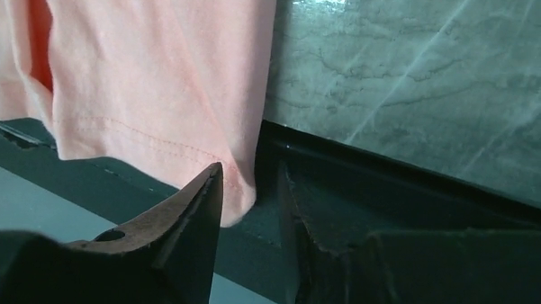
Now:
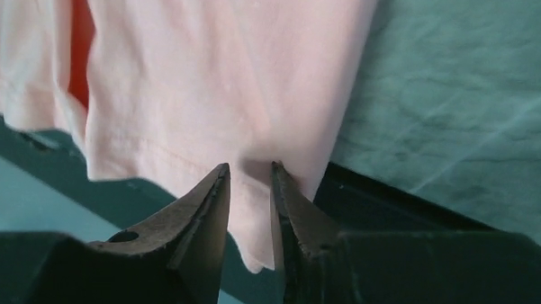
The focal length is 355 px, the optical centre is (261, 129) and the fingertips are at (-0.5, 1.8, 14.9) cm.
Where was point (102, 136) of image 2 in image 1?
[68, 117]
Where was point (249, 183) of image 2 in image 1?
[204, 150]
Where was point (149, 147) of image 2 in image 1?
[114, 126]
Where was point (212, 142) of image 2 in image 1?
[166, 113]
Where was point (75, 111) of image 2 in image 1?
[40, 94]
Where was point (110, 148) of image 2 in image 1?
[77, 129]
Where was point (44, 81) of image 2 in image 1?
[13, 70]
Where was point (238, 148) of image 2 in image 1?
[188, 117]
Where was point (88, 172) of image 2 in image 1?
[59, 153]
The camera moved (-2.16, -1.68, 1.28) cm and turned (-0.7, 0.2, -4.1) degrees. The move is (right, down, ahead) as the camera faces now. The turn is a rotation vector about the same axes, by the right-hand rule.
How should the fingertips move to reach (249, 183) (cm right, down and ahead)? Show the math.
In image 1: (204, 150)
Lens distortion: small
Without the rotation = (204, 150) rotated by (0.7, -0.2, 4.1) degrees = (202, 141)
Disparity in x = 202 - 249 = -47 px
Pixels from centre = 202 - 261 = -59 px
Depth = (focal length * move right - pixels from centre * move ahead) / disparity = (355 * (-2.16) - (-59) * 1.28) / (-47) = (-766.8 - (-75.52)) / (-47) = -691.28 / (-47) = 14.7 cm
Right of the camera = (x - centre x) * depth / focal length = (249 - 261) * 14.7 / 355 = -0.5 cm
Down from the camera = (y - centre y) * depth / focal length = (183 - 129) * 14.7 / 355 = 2.2 cm
Offset = (right, down, depth) - fingertips = (-0.5, 2.2, 14.7) - (-0.5, 1.8, 14.9) = (0.0, 0.4, -0.2) cm
Between the fingers? yes
